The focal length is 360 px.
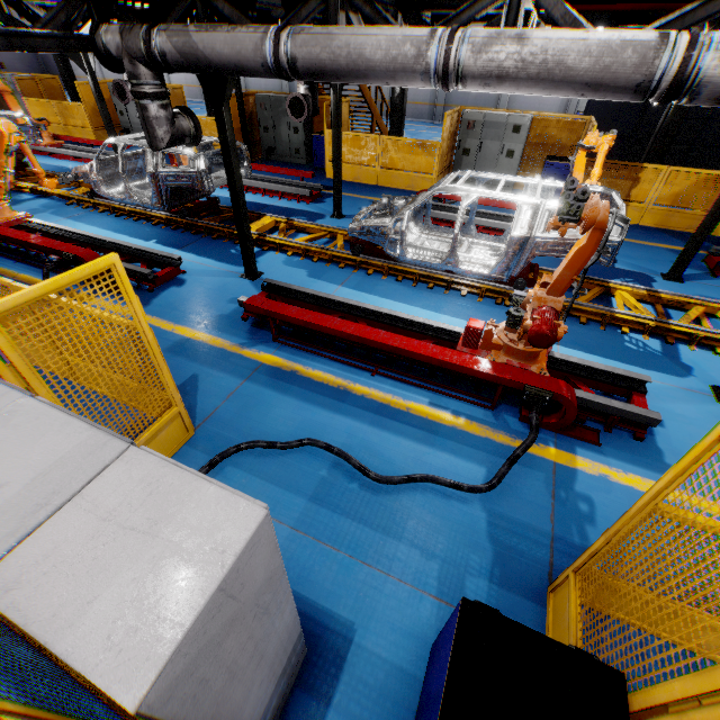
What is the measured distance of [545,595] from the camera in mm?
3096

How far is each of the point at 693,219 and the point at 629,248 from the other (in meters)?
2.66

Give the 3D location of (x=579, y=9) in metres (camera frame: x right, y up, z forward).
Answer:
(2.59, 4.12, 4.23)

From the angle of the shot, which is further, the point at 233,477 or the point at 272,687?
the point at 233,477

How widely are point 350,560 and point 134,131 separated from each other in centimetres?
2151

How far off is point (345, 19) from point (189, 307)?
4745mm

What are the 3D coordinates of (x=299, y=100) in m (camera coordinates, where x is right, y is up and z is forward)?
(-1.42, 6.13, 8.52)

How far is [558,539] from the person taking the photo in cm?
346

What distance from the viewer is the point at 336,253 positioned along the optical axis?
772 centimetres

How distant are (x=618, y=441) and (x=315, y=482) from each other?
12.0ft

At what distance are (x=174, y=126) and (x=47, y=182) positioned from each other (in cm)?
554

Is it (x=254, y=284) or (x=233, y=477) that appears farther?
(x=254, y=284)

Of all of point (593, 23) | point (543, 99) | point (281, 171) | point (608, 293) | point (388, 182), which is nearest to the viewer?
point (593, 23)

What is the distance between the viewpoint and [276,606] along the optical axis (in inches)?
69.0

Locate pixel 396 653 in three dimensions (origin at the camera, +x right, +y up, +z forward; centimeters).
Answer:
(28, -226, 277)

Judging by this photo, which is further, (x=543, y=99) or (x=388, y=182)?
(x=543, y=99)

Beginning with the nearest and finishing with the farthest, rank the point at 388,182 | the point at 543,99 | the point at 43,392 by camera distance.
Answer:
1. the point at 43,392
2. the point at 388,182
3. the point at 543,99

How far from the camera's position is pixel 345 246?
28.0 ft

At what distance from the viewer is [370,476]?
3.86 meters

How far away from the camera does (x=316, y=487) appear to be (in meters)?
3.80

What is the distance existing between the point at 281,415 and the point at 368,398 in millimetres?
1144

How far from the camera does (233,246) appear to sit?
8.36 m

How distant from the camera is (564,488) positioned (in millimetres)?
3873
